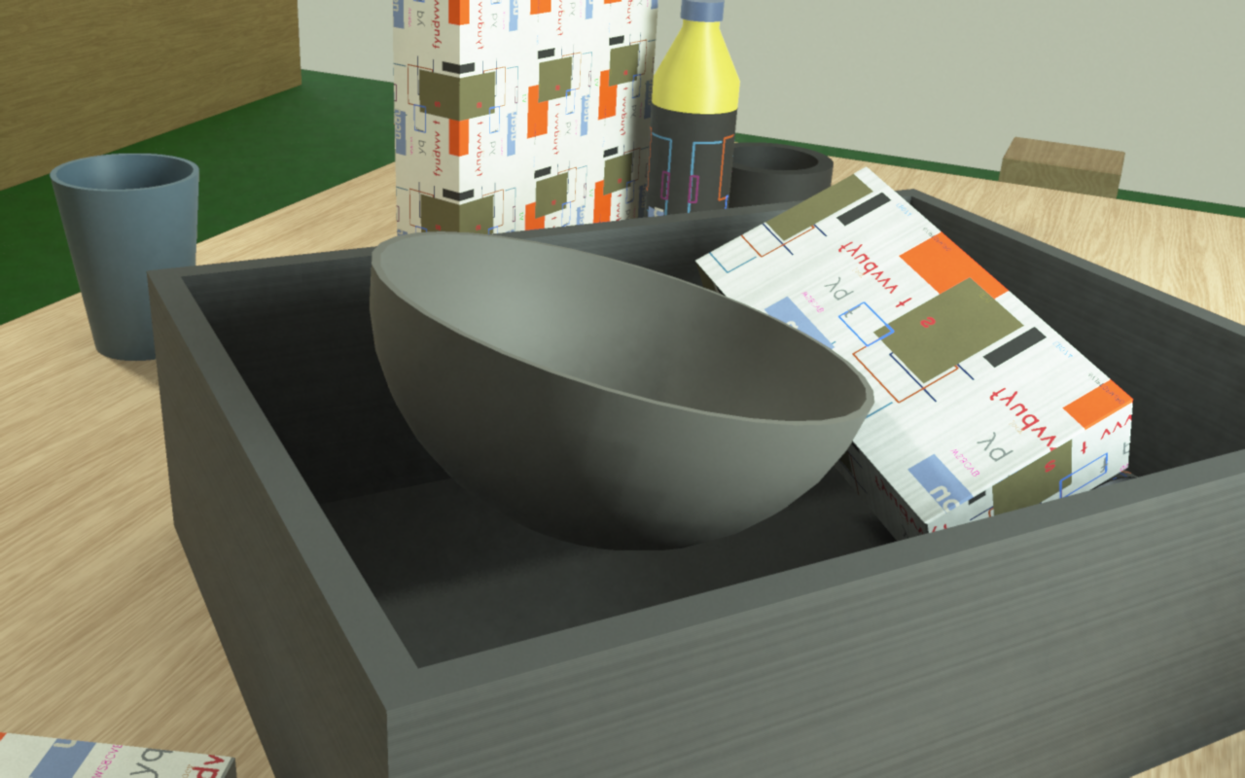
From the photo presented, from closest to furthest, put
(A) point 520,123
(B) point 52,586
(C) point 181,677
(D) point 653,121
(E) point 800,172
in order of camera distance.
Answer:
1. (C) point 181,677
2. (B) point 52,586
3. (A) point 520,123
4. (D) point 653,121
5. (E) point 800,172

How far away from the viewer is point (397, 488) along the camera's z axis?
59.9 centimetres

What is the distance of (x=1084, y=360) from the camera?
474 millimetres

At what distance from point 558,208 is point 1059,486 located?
1.623 ft

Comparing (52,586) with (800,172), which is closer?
(52,586)

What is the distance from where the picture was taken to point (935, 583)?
1.155 feet

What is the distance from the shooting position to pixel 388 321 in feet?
1.316

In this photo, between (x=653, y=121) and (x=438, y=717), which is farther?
(x=653, y=121)

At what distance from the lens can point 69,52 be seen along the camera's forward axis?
4.115 metres

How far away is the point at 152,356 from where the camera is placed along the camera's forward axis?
0.722m

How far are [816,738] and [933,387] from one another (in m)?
0.175

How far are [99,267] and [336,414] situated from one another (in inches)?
8.38

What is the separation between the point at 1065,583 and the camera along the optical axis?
1.253 ft

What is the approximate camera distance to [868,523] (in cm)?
59.4

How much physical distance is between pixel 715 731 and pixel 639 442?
0.279 feet

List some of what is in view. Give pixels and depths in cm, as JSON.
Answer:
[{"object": "bottle", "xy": [693, 118], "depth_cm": 89.0}, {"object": "box", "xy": [930, 361], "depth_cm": 49.2}]

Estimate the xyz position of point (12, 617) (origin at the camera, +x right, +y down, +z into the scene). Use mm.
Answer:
(-239, 89, 498)

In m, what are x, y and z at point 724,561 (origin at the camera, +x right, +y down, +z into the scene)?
(0.045, 0.076, 0.557)
